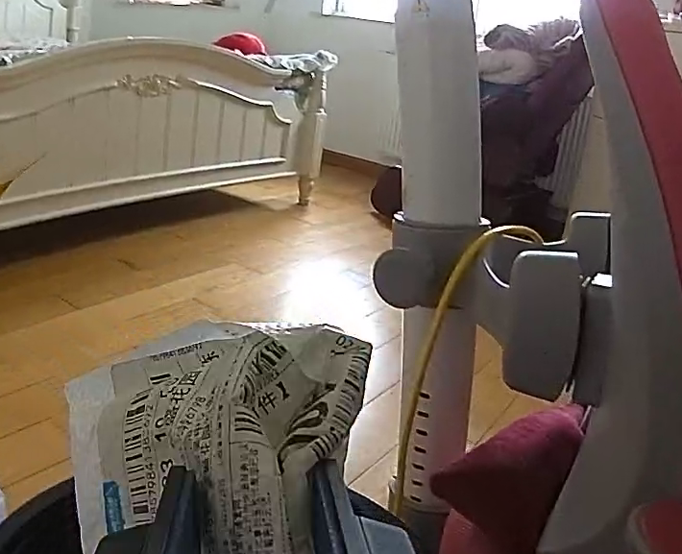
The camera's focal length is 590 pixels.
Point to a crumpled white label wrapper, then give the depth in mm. (239, 427), 112 millimetres
